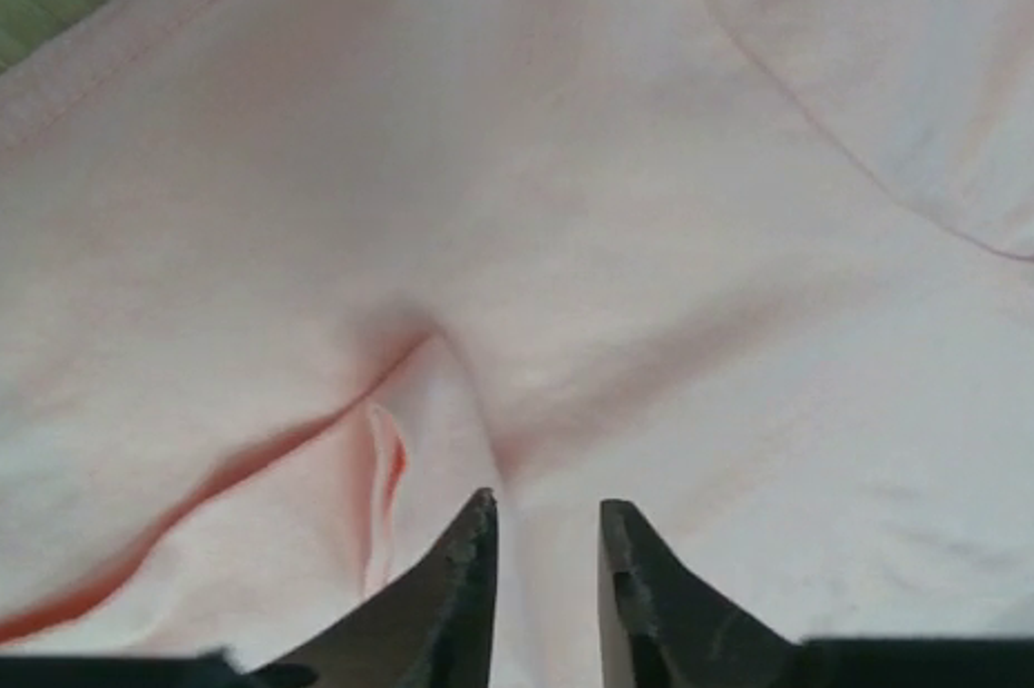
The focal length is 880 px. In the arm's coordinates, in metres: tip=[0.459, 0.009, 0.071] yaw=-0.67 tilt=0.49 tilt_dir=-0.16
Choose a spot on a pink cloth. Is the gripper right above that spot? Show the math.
Pink cloth: pixel (662, 185)
Spot straight below the gripper: (442, 342)
Error right in the image ≈ 0.052 m
Error up in the image ≈ 0.027 m
Image right, in the arm's axes = (cos(yaw), sin(yaw)) = (cos(-0.67), sin(-0.67)) = (0.784, -0.621)
Image up, in the arm's axes = (-sin(yaw), cos(yaw)) = (0.621, 0.784)
Move = error right · image right + error up · image up = 0.052 · (0.784, -0.621) + 0.027 · (0.621, 0.784) = (0.058, -0.011) m
Target = tip + move = (0.459, 0.009) + (0.058, -0.011) = (0.517, -0.002) m
Distance to move = √(0.058² + (-0.011)²) = 0.059 m
Lined up (within 0.02 m)? 0.059 ≥ 0.02, so no
